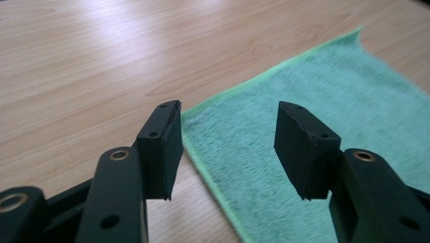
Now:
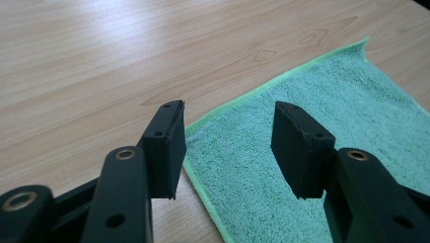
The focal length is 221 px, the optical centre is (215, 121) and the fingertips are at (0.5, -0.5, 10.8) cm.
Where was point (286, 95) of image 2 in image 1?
[283, 83]
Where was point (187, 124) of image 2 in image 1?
[187, 107]
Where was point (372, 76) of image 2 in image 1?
[368, 64]
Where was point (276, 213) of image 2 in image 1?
[277, 189]
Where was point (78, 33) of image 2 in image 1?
[85, 36]
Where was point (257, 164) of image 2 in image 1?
[257, 145]
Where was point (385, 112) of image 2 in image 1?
[383, 96]
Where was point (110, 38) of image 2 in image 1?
[114, 40]
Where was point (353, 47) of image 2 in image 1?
[348, 36]
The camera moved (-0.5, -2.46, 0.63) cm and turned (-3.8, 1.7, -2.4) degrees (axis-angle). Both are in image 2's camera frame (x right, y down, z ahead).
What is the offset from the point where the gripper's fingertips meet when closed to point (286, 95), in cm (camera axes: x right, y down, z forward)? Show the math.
Same point in image 1: (283, 83)
Lens distortion: small
With the camera's turn undone = (283, 83) rotated by (3.8, -1.7, 2.4) degrees = (279, 71)
Shift in y = 71 - 95 = -24 px
Pixels from centre = 71 - 121 = -50 px
Depth = (focal length · move down - pixels from centre · move ahead) / shift = (221 · (-2.46) - (-50) · 0.63) / (-24) = (-543.66 - (-31.5)) / (-24) = -512.16 / (-24) = 21.3 cm
Right of the camera = (x - centre x) · depth / focal length = (286 - 215) · 21.3 / 221 = 6.8 cm
Down from the camera = (y - centre y) · depth / focal length = (95 - 121) · 21.3 / 221 = -2.5 cm
From the fingertips = (right, down, depth) - fingertips = (6.8, -2.5, 21.3) - (0.5, -0.5, 10.8) = (6.3, -2.0, 10.5) cm
Between the fingers? no
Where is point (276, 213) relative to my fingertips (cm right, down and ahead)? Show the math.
Same point in image 1: (277, 189)
Lens distortion: small
With the camera's turn undone = (277, 189) rotated by (3.8, -1.7, 2.4) degrees = (266, 175)
Shift in y = 175 - 213 = -38 px
Pixels from centre = 175 - 121 = 54 px
Depth = (focal length · move down - pixels from centre · move ahead) / shift = (221 · (-2.46) - 54 · 0.63) / (-38) = (-543.66 - 34.02) / (-38) = -577.68 / (-38) = 15.2 cm
Right of the camera = (x - centre x) · depth / focal length = (276 - 215) · 15.2 / 221 = 4.2 cm
Down from the camera = (y - centre y) · depth / focal length = (213 - 121) · 15.2 / 221 = 6.3 cm
From the fingertips = (right, down, depth) - fingertips = (4.2, 6.3, 15.2) - (0.5, -0.5, 10.8) = (3.7, 6.8, 4.4) cm
Between the fingers? no
